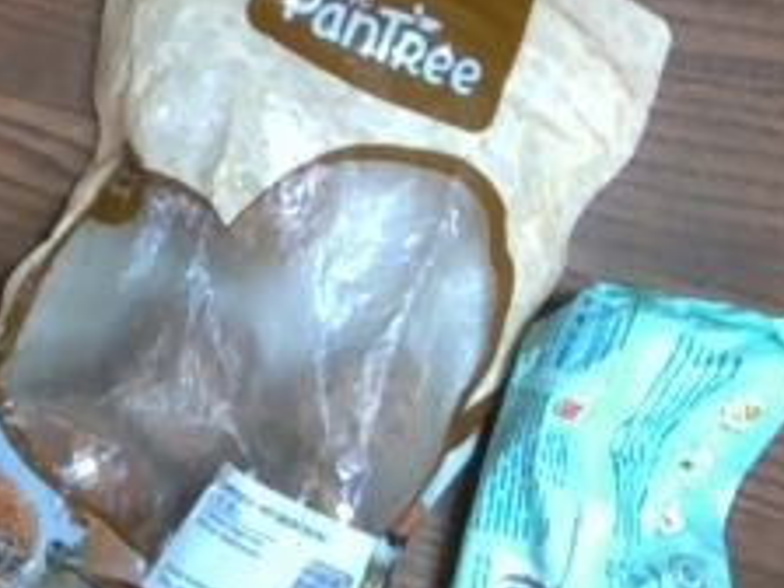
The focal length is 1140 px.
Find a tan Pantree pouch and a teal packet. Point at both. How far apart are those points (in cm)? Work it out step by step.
Tan Pantree pouch: at (183, 442), depth ≈ 27.8 cm
Teal packet: at (656, 390), depth ≈ 28.8 cm
Gap in the image plane ≈ 12.0 cm
Depth gap = 28.8 − 27.8 = 1.0 cm
Total distance = √(gap in the image plane² + depth gap²) = √(12.0² + 1.0²) = 12.0 cm
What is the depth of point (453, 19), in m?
0.29
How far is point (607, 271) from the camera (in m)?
0.32
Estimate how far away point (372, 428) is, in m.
0.29
